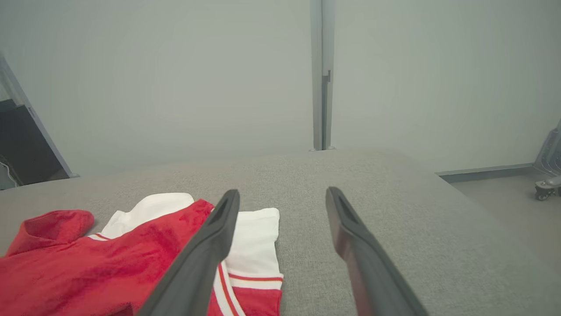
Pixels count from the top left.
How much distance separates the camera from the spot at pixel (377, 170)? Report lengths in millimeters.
405 mm.
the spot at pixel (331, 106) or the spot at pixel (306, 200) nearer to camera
The spot at pixel (306, 200).
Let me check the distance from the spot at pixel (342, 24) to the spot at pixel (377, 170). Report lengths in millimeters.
495 mm.
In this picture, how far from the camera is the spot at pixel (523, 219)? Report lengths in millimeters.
753 mm.
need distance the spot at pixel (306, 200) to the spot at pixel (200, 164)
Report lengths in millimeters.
271 mm.
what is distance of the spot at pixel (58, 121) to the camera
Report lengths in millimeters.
732 mm.
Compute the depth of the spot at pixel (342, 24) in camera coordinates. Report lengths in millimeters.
630 mm.
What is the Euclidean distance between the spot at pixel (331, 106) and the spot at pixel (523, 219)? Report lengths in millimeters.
820 mm.
